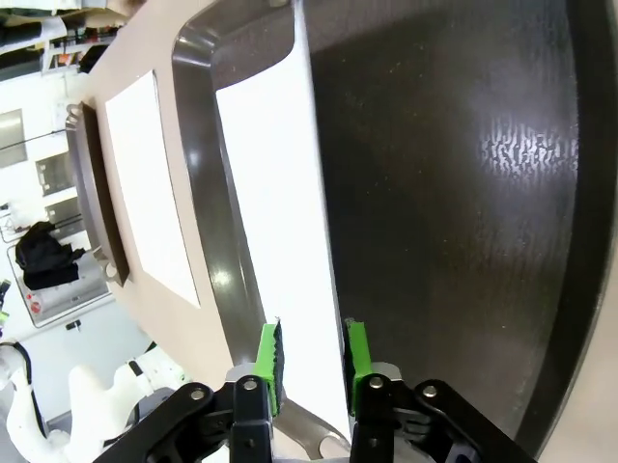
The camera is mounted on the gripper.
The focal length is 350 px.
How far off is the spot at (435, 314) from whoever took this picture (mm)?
It's about 184 millimeters away.
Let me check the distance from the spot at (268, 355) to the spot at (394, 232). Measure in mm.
Around 101 millimeters, point to point.
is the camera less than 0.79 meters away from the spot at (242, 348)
yes
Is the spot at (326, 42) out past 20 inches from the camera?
no
